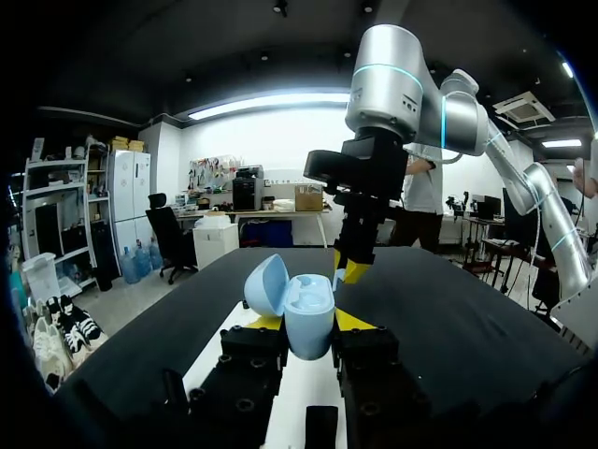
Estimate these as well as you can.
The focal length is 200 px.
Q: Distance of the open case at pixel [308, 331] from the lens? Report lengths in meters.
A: About 0.080 meters
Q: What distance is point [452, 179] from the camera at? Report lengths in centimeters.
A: About 264.6 centimeters
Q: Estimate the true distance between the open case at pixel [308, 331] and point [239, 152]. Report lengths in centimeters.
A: About 343.6 centimeters
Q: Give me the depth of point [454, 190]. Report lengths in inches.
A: About 105.0 inches
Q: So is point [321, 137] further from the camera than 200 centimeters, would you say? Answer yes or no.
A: Yes
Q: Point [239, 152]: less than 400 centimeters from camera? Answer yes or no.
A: Yes
